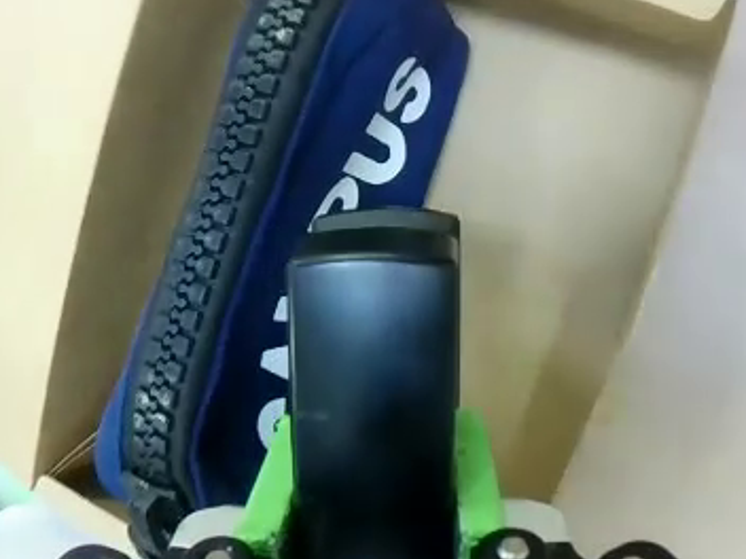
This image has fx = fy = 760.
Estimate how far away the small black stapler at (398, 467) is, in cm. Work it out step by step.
Real size ≈ 2.6 cm
Edge pixels: (295, 468), (457, 467)
Apparent size = √((457 − 295)² + (468 − 467)²) = 162 px
Depth = focal length × real size / apparent size = 760 × 2.6 / 162 = 12.2 cm
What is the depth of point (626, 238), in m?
0.270
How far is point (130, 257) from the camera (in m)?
0.286
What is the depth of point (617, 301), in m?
0.272
